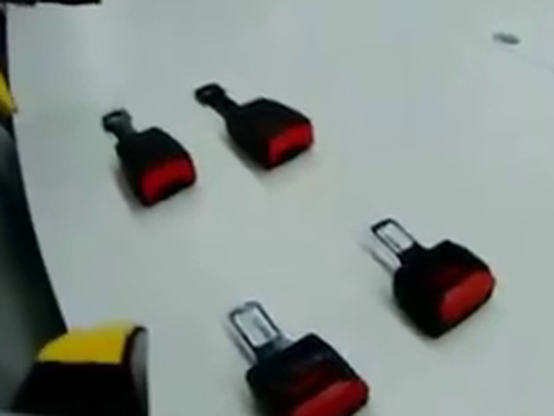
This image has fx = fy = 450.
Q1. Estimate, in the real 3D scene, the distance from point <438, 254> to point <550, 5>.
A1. 28.1 inches

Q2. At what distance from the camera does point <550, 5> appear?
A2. 26.1 inches

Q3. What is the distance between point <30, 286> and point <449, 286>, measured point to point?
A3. 11.7 inches

